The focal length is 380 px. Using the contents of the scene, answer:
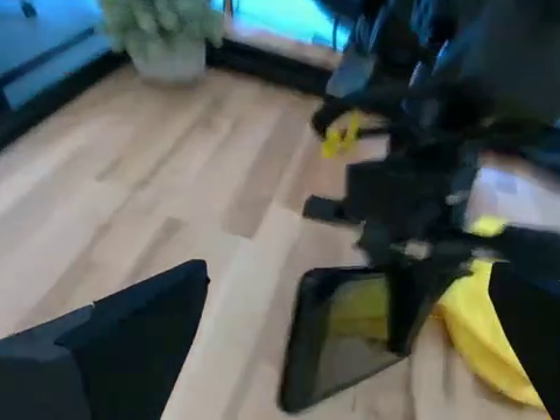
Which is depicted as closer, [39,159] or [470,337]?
[470,337]

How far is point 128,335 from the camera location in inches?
2.82

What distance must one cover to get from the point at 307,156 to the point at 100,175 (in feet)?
0.78

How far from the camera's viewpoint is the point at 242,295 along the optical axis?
345 millimetres

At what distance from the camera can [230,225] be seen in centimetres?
39.6

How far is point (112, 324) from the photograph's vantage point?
0.07m

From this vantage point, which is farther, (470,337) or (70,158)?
(70,158)

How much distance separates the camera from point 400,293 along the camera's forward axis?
9.70 inches

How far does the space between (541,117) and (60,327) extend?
212 mm

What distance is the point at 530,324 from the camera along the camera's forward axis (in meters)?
0.08

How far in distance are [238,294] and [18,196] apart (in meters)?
0.24

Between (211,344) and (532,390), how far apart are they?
10.56 inches

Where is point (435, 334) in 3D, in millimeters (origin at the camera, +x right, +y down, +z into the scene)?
(145, 116, 336)

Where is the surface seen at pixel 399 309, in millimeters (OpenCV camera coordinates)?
(82, 69, 252)

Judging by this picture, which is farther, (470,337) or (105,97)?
(105,97)

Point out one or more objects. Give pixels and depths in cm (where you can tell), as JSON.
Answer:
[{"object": "phone", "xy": [331, 340]}, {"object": "cloth", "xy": [480, 321], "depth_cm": 31.0}]

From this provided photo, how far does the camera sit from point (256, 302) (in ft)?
1.12

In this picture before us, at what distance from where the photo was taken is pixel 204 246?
1.234 feet
